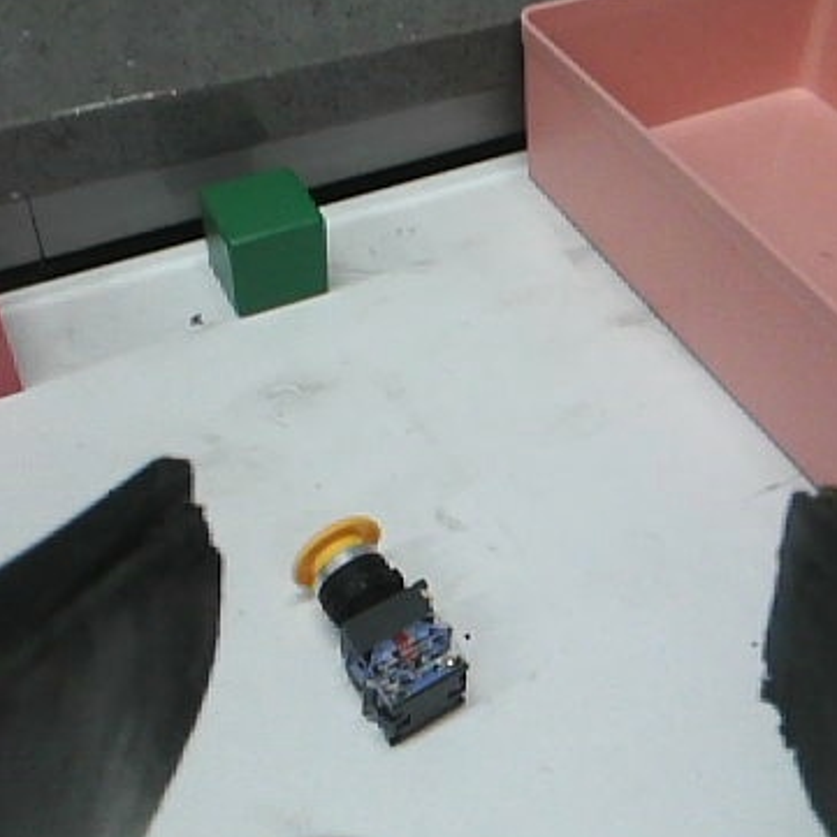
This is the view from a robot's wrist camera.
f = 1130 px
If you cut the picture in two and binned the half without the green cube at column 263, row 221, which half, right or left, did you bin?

right

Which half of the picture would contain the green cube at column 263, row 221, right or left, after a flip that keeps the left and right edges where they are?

left

